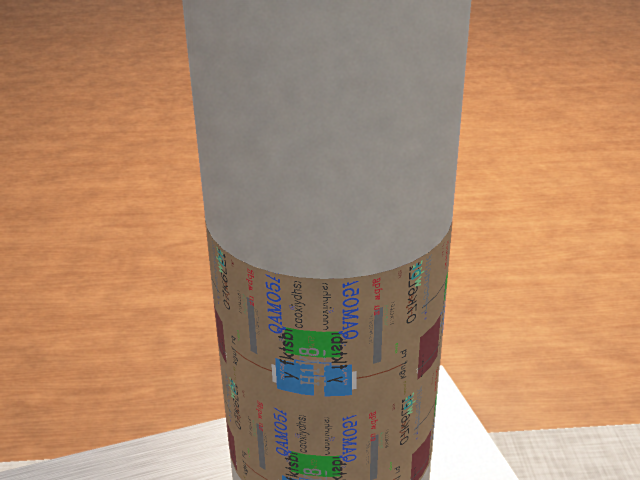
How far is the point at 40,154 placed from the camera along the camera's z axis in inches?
98.55

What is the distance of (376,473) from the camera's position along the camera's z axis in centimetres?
31.2

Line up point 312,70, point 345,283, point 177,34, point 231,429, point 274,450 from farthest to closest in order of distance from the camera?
point 177,34
point 231,429
point 274,450
point 345,283
point 312,70

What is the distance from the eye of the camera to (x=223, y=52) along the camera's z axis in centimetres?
23.0

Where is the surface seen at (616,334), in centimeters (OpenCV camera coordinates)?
(63.0, 20.1, 175.8)

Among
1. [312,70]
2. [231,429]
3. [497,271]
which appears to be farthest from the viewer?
[497,271]

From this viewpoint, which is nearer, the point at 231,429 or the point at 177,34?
the point at 231,429

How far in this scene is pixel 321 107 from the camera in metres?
0.227

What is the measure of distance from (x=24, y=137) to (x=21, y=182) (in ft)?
0.997

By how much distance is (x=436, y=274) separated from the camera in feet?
0.924

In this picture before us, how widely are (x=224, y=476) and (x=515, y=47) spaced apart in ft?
10.044

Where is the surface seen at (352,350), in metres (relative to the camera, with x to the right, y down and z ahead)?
(0.011, 0.037, 0.276)

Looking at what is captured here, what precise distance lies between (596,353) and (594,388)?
4.27 inches

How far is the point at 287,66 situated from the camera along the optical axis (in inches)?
8.76

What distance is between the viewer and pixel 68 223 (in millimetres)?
2167

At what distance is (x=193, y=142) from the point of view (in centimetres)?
255.7

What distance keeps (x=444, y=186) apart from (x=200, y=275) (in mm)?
1730

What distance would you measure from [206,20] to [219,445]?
0.241 metres

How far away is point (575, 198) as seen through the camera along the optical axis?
2239 mm

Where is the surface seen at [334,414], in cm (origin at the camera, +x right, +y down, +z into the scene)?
(0.5, 6.1, 29.1)

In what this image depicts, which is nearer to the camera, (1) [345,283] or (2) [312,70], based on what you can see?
(2) [312,70]

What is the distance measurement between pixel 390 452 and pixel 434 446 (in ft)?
0.336
